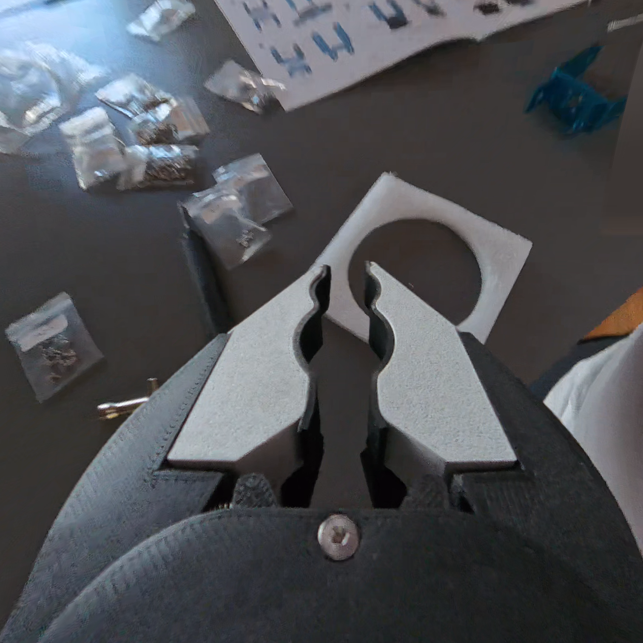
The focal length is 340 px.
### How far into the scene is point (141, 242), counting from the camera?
25.8 centimeters.

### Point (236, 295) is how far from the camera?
23.7 centimeters, roughly.

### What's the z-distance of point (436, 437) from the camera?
I'd say 6.8 centimeters.

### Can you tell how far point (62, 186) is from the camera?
Estimated at 28.2 centimeters.

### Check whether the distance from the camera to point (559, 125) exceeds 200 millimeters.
Yes

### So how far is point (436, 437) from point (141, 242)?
Close to 25.8 centimeters.

